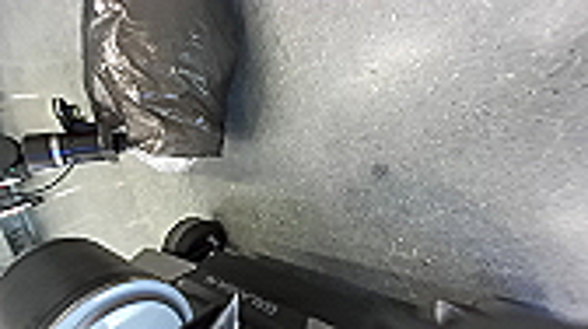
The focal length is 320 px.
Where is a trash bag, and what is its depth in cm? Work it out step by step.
Pixel: (169, 75)
Edge pixels: (85, 78), (225, 78)
Size in pixels = 225 - 85 = 140 px
Actual size ~ 20.1 cm
Distance = focal length * actual size / size in pixels = 320 * 20.1 / 140 = 45.9 cm
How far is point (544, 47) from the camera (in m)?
0.285
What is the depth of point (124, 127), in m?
0.518
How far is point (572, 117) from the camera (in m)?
0.287
